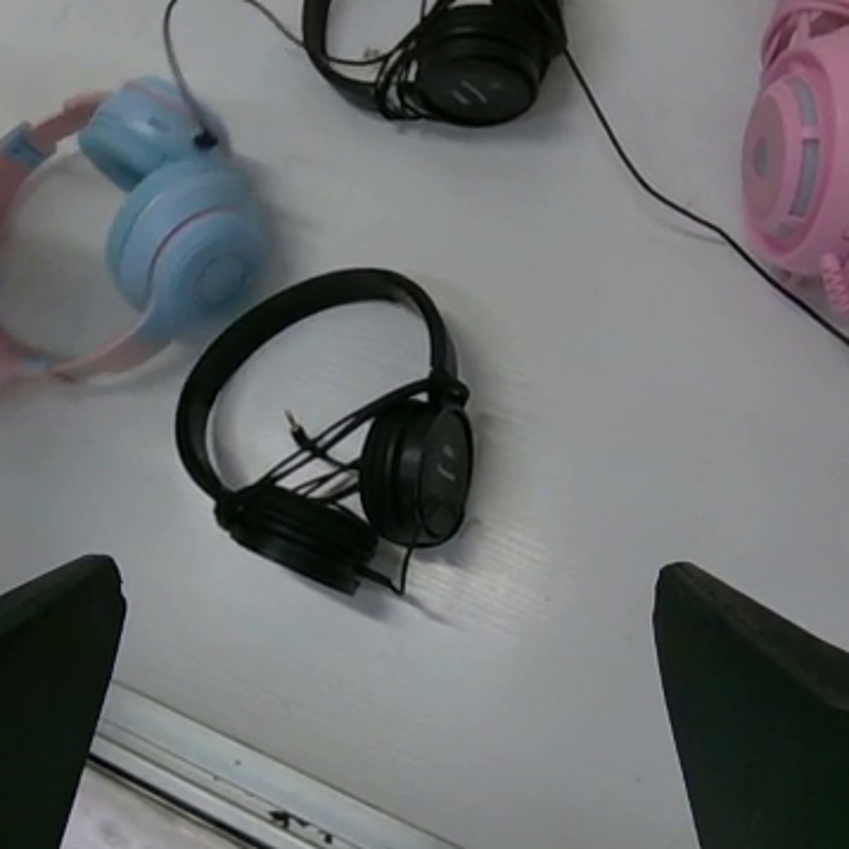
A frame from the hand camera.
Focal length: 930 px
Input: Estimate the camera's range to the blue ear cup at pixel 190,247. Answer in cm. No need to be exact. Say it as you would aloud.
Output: forty-seven centimetres
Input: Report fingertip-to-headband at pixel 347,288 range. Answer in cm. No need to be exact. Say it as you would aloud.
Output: thirty-eight centimetres
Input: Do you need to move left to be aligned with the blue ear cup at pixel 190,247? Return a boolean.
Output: true
